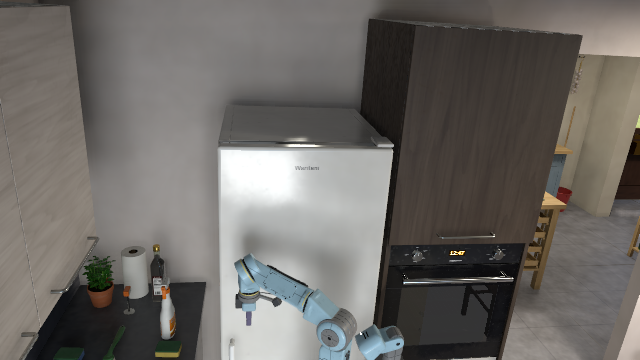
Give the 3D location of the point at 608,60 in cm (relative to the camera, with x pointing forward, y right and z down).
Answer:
(575.1, 353.3, -146.3)

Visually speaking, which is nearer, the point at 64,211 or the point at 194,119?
the point at 64,211

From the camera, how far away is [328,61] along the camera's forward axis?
7.036ft

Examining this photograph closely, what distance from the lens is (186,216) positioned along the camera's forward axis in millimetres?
2312

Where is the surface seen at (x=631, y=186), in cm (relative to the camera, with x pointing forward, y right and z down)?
(651.6, 432.2, 9.0)

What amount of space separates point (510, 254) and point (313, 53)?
1209 millimetres

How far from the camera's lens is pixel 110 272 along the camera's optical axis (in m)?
2.169

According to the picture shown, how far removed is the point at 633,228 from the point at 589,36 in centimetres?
440.5

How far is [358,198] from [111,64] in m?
1.228

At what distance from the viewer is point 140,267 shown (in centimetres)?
224.1

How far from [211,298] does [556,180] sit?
15.586 ft

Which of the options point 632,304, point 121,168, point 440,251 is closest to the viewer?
point 440,251

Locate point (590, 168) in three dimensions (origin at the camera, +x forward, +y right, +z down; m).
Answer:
(6.041, 3.480, -0.148)

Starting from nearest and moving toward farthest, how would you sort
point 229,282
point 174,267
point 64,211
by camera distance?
point 64,211 → point 229,282 → point 174,267

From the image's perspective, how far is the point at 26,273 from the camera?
105.0 cm

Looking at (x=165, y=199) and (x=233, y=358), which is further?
(x=165, y=199)

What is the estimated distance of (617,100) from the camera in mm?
5607

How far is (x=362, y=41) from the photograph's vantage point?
7.003ft

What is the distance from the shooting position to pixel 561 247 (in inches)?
200.40

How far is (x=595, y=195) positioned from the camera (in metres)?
5.952

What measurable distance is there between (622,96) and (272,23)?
202.36 inches

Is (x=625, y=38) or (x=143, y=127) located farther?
(x=625, y=38)

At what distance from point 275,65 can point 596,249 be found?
4.552 meters
